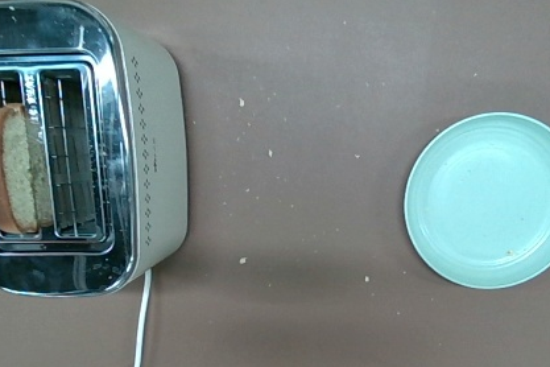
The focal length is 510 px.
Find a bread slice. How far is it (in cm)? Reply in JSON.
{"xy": [9, 149], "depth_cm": 39.5}
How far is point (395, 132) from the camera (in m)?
0.583
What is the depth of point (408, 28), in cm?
55.9
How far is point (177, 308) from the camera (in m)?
0.641
